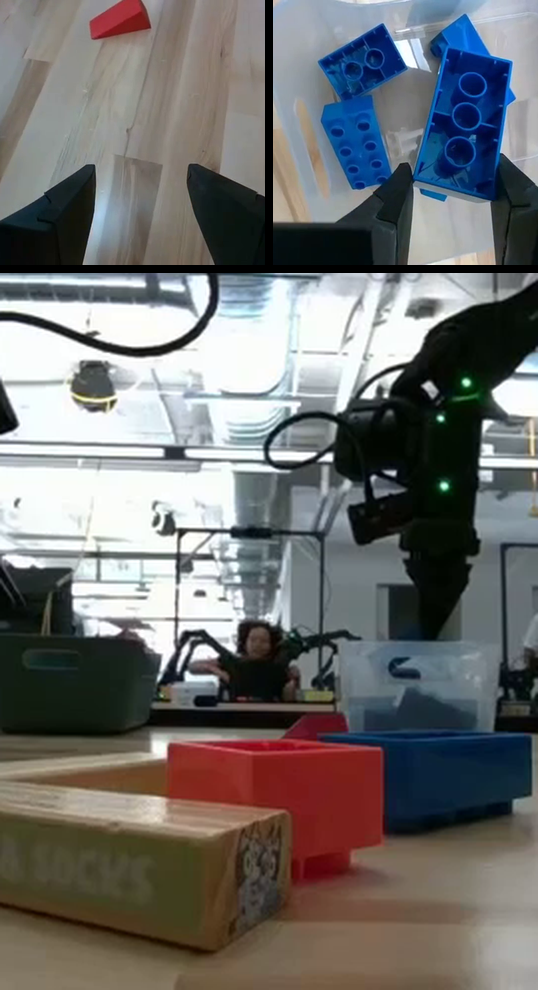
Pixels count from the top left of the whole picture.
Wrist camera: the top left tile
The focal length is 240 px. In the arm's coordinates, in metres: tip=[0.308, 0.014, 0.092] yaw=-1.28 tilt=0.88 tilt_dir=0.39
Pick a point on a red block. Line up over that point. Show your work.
Red block: pixel (119, 20)
Going straight down, the gripper lands at: (145, 214)
Offset right in the picture ≈ -0.017 m
Offset up in the picture ≈ 0.190 m
Picture right, in the arm's axes = (cos(yaw), sin(yaw)) = (cos(-1.28), sin(-1.28)) = (0.287, -0.958)
Picture up, in the arm's axes = (-sin(yaw), cos(yaw)) = (0.958, 0.287)
Move = offset right * picture right + offset up * picture up = -0.017 * (0.287, -0.958) + 0.190 * (0.958, 0.287) = (0.177, 0.071) m
Goal = tip + move = (0.308, 0.014) + (0.177, 0.071) = (0.485, 0.085) m
Distance to move = sqrt(0.177^2 + 0.071^2) = 0.191 m
Lined up already (within 0.02 m)? 0.191 >= 0.02, so no
